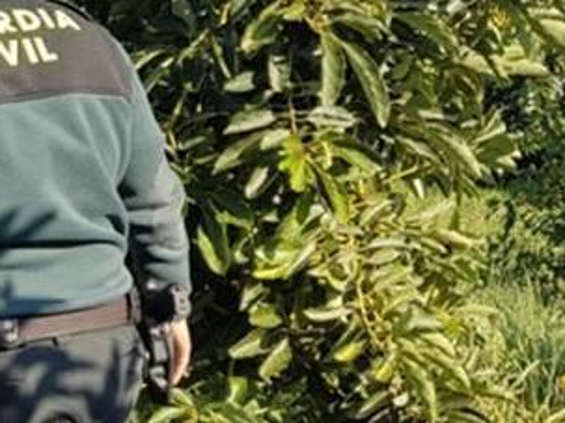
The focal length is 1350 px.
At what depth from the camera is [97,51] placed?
2766 mm

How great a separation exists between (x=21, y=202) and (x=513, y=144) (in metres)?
1.68

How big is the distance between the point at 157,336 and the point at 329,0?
3.00 feet

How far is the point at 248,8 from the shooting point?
3410mm

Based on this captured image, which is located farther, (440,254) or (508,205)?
(508,205)

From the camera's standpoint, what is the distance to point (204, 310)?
145 inches

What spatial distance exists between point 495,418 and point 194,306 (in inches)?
45.0

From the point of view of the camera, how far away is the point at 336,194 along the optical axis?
10.8 feet

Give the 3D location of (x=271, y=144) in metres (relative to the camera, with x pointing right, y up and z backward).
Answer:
(-0.03, 0.16, -3.28)

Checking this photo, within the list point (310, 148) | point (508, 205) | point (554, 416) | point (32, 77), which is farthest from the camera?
point (508, 205)

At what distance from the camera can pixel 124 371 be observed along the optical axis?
2.83 meters

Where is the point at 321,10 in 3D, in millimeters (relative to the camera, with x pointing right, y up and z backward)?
(96, 487, -3310)

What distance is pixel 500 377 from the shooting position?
465cm

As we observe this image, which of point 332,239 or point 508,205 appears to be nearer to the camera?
point 332,239

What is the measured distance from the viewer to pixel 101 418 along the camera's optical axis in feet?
9.09

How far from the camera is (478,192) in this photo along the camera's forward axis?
3.91m

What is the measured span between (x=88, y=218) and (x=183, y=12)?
81cm

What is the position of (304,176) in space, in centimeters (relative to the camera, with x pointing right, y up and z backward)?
(6, 9, -329)

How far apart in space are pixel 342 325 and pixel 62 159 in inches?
45.3

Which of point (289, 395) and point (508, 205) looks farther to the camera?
point (508, 205)

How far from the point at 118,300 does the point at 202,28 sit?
90 centimetres

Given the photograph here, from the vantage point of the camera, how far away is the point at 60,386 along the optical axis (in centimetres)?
266

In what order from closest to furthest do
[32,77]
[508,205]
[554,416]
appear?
[32,77], [554,416], [508,205]
